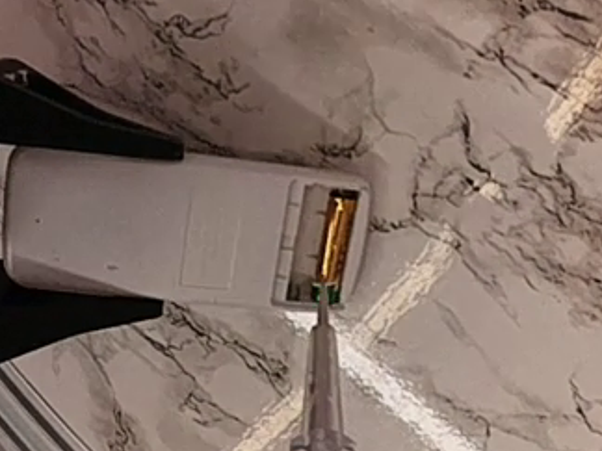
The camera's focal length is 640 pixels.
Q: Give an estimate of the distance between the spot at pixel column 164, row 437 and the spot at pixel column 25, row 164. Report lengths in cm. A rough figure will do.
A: 16 cm.
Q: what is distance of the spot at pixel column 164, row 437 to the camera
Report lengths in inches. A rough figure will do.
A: 12 in.
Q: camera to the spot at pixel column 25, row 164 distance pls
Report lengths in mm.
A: 200 mm.
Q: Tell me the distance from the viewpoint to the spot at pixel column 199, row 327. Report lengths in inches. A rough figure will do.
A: 11 in.
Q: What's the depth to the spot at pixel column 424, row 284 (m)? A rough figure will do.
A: 0.25 m.
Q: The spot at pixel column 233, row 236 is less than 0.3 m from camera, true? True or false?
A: True.
